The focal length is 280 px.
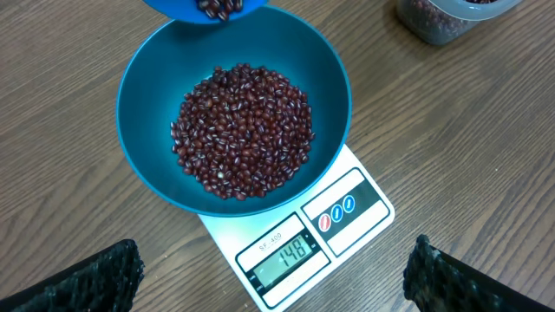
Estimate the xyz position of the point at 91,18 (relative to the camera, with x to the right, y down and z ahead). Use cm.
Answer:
(-23.2, -17.2, 34.6)

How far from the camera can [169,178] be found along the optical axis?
0.223 metres

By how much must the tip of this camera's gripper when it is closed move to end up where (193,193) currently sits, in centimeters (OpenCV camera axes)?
(-6.7, -0.4, 13.1)

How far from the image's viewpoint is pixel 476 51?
0.335 m

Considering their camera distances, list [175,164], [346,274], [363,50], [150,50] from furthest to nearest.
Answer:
[363,50]
[346,274]
[175,164]
[150,50]

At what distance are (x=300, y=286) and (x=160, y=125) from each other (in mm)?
187

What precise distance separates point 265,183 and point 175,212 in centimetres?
10.6

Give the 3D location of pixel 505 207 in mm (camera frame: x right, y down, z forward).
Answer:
(230, 52, 283)

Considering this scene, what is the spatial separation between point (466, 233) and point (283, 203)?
8.30 inches

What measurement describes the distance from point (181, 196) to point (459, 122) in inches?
11.70

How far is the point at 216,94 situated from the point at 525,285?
339 millimetres

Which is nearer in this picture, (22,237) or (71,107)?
(22,237)

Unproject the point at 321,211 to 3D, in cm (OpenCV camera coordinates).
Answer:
(4.0, 5.0, 26.1)

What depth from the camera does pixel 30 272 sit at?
262 millimetres

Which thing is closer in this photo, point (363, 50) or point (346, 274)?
point (346, 274)

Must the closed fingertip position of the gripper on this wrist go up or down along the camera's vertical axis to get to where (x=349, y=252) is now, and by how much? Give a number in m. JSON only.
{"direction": "down", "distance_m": 0.054}

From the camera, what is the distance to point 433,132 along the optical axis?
0.305 m

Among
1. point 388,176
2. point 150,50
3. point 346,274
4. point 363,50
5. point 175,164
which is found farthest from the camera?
point 363,50

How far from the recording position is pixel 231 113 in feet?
0.805

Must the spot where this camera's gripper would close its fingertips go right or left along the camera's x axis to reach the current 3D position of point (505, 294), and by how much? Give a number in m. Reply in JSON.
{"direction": "right", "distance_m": 0.051}

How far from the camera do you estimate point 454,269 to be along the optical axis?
2.88 inches

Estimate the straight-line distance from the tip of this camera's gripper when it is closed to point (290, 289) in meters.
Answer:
0.173

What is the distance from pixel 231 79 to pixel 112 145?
151 millimetres

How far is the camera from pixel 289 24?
8.95 inches

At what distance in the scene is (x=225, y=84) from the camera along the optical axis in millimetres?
260

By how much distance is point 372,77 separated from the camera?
0.324m
